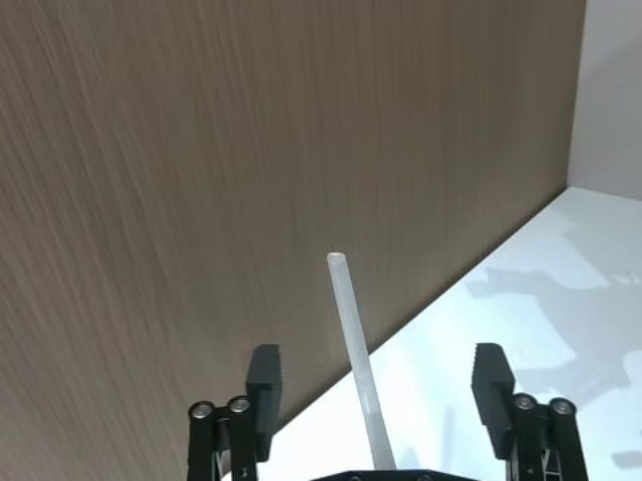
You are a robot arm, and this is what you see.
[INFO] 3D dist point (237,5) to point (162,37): 4.7 centimetres
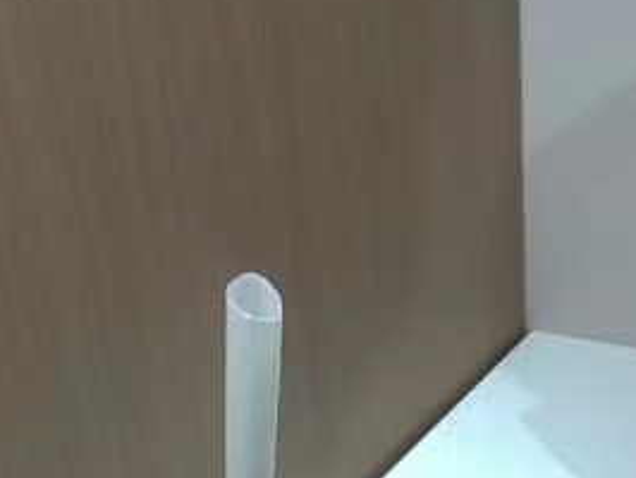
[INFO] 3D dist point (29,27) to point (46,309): 10.9 centimetres
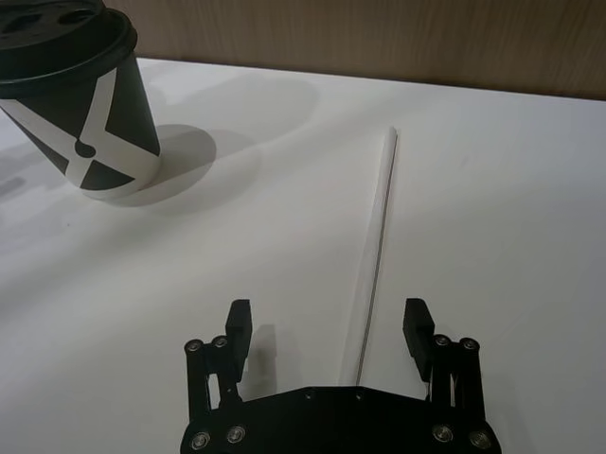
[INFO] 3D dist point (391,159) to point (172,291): 17.4 centimetres
